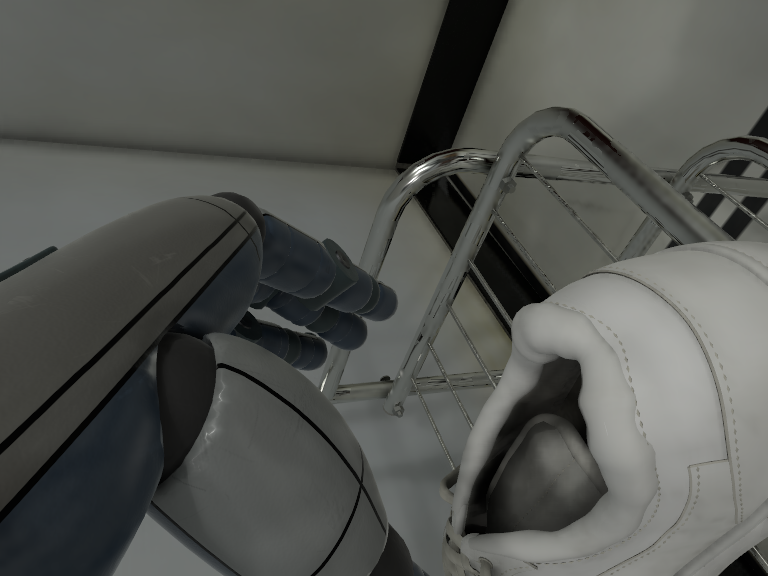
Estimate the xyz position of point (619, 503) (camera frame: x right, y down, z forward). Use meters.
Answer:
(0.068, 0.062, 0.167)

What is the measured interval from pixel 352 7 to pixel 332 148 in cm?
23.4

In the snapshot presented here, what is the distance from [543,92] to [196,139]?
53.9cm

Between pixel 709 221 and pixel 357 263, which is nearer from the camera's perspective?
pixel 709 221

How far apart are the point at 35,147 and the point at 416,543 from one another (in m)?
0.745

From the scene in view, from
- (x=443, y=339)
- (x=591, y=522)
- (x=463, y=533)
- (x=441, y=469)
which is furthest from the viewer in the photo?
(x=443, y=339)

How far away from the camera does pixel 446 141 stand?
3.531ft

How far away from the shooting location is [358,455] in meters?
0.094

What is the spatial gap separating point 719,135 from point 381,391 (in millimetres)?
453

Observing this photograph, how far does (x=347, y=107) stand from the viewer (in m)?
0.971

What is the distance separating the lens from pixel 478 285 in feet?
2.799

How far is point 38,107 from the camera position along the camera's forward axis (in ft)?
2.662

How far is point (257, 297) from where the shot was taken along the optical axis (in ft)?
0.566

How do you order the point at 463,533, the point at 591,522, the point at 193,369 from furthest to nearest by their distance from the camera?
the point at 463,533 → the point at 591,522 → the point at 193,369

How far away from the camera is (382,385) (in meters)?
0.499

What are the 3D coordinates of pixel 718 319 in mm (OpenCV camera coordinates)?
(91, 9, 159)

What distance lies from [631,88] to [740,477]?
0.666m

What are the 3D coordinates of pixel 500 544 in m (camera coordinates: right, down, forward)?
(0.041, 0.090, 0.204)

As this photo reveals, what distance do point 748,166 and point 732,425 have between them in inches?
21.34

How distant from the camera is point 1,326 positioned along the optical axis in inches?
2.61

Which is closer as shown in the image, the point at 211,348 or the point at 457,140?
the point at 211,348

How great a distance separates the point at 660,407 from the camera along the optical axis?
0.498 ft

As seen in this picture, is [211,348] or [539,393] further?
[539,393]
